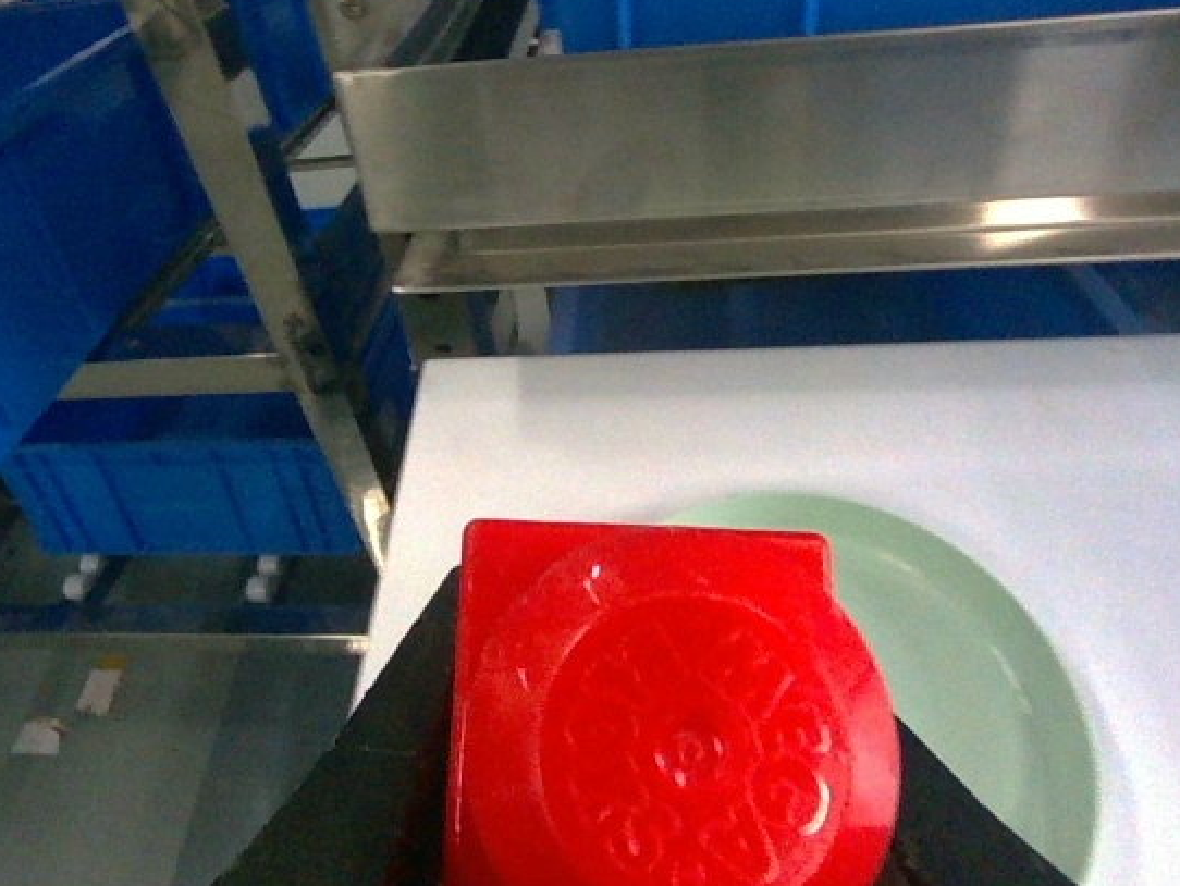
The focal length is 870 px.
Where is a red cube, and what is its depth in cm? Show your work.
Location: (662, 723)
Endpoints: (453, 712), (895, 729)
Size in pixels = sqrt((895 - 453)**2 + (729 - 712)**2) = 442 px
Real size ~ 3.4 cm
Distance from the camera = focal length * real size / size in pixels = 870 * 3.4 / 442 = 6.7 cm
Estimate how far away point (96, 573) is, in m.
1.015
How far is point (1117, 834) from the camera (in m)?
0.291
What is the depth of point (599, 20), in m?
0.319
